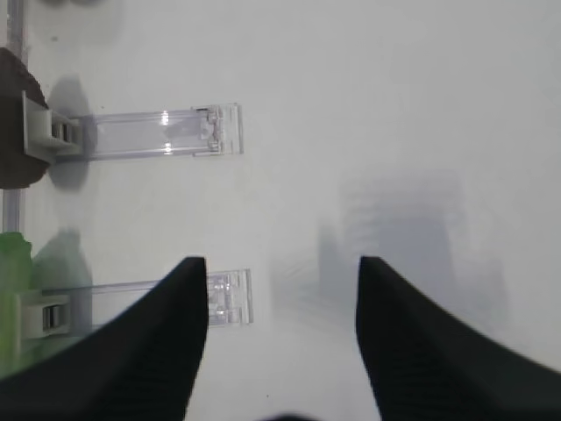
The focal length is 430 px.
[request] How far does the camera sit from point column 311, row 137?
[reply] About 326mm.
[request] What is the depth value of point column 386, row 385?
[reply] About 96mm.
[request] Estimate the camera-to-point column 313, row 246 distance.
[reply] About 317mm.
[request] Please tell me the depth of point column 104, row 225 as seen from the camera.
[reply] About 318mm.
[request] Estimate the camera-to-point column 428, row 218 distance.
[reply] About 319mm.
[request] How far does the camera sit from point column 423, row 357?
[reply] About 73mm.
